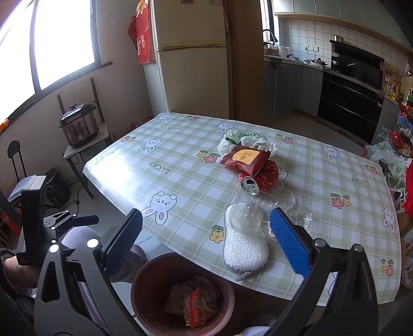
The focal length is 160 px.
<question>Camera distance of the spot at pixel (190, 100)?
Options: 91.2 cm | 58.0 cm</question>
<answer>91.2 cm</answer>
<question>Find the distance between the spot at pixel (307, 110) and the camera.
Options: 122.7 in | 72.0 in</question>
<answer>72.0 in</answer>
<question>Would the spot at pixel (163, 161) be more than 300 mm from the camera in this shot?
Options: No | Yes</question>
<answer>Yes</answer>
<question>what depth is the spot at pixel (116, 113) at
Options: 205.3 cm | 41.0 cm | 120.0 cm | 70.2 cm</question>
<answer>120.0 cm</answer>
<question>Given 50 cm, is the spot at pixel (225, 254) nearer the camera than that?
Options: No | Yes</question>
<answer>Yes</answer>
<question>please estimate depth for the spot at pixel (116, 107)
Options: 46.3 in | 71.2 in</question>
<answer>46.3 in</answer>
